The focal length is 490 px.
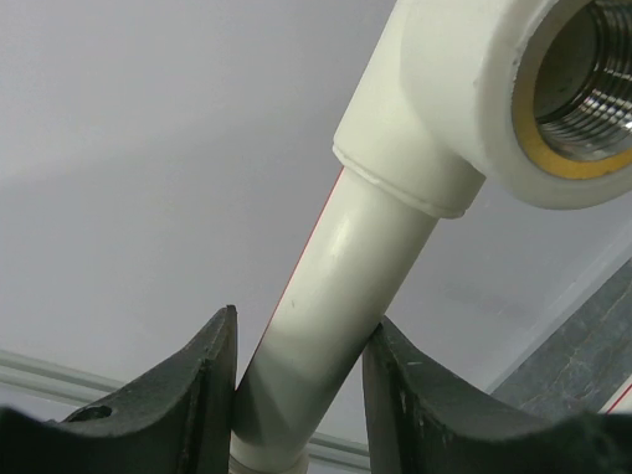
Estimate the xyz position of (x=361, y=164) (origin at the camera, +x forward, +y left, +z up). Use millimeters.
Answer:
(103, -10, 15)

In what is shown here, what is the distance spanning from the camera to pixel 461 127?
7.8 cm

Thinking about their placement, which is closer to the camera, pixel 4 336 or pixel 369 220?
pixel 369 220

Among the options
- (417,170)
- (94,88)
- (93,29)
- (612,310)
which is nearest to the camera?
(417,170)

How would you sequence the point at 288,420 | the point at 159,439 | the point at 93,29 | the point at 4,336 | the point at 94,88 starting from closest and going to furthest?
the point at 159,439, the point at 288,420, the point at 93,29, the point at 94,88, the point at 4,336

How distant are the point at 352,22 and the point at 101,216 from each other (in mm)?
300

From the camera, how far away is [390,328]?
4.88 inches

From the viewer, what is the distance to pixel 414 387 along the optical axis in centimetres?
8.5

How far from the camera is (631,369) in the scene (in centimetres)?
44.4

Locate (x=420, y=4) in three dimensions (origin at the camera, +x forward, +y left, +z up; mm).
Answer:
(88, -19, 41)

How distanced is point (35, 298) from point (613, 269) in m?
0.629

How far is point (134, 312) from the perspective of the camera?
552 millimetres

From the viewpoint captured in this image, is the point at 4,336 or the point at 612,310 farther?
the point at 4,336

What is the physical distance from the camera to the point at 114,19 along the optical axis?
1.279 ft

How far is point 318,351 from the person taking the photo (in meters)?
0.119

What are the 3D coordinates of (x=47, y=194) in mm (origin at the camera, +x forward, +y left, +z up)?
(470, 262, 42)

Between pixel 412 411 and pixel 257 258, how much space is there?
446mm

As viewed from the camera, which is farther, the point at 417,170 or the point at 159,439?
the point at 417,170

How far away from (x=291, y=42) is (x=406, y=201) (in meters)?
0.338

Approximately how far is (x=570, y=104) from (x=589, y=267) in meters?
0.500

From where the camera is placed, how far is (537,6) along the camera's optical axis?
0.221 ft

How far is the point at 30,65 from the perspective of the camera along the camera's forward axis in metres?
0.406

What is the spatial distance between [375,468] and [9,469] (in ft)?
0.299
